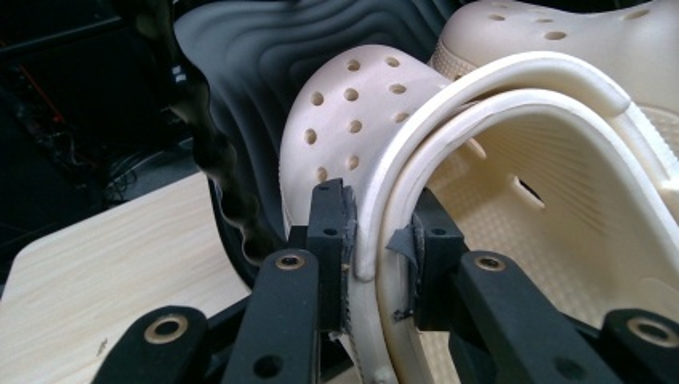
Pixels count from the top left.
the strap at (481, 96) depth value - 9.5 centimetres
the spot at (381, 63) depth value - 17.0 centimetres
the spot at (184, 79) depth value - 11.2 centimetres
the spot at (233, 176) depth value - 13.9 centimetres
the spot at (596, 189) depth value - 12.4 centimetres
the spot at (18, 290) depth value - 38.5 centimetres
